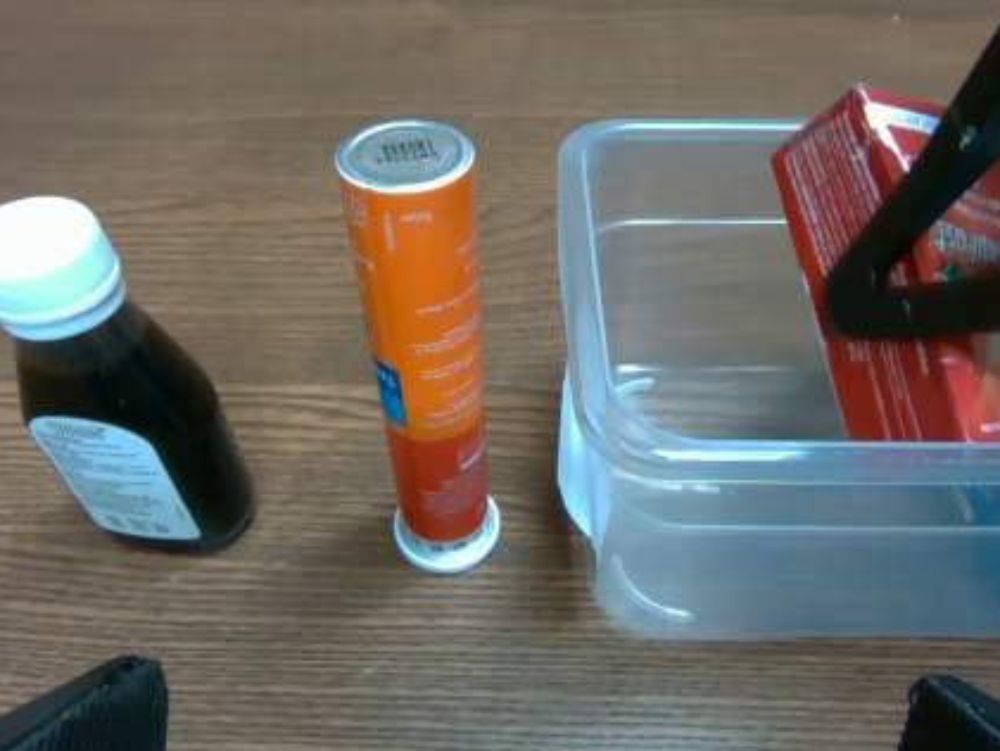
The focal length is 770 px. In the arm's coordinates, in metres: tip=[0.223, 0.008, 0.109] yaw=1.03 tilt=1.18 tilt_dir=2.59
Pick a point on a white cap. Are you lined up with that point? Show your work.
White cap: at (39, 260)
Going straight down, the gripper lands: below the picture
Error right in the picture: about -0.108 m
Error up in the picture: about 0.101 m
Picture right, in the arm's axes = (cos(yaw), sin(yaw)) = (cos(1.03), sin(1.03)) = (0.515, 0.857)
Picture up, in the arm's axes = (-sin(yaw), cos(yaw)) = (-0.857, 0.515)
Move = error right * picture right + error up * picture up = -0.108 * (0.515, 0.857) + 0.101 * (-0.857, 0.515) = (-0.142, -0.041) m
New position = tip + move = (0.223, 0.008) + (-0.142, -0.041) = (0.081, -0.033) m
Length of the move = sqrt((-0.142)^2 + (-0.041)^2) = 0.148 m
Lined up (within 0.02 m)? 0.148 >= 0.02, so no
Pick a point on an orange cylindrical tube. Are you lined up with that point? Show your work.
Orange cylindrical tube: at (423, 336)
Going straight down, the gripper lands: below the picture
Error right in the picture: about -0.023 m
Error up in the picture: about 0.091 m
Picture right, in the arm's axes = (cos(yaw), sin(yaw)) = (cos(1.03), sin(1.03)) = (0.515, 0.857)
Picture up, in the arm's axes = (-sin(yaw), cos(yaw)) = (-0.857, 0.515)
Move = error right * picture right + error up * picture up = -0.023 * (0.515, 0.857) + 0.091 * (-0.857, 0.515) = (-0.090, 0.027) m
New position = tip + move = (0.223, 0.008) + (-0.090, 0.027) = (0.133, 0.035) m
Length of the move = sqrt((-0.090)^2 + 0.027^2) = 0.094 m
Lined up (within 0.02 m)? 0.094 >= 0.02, so no
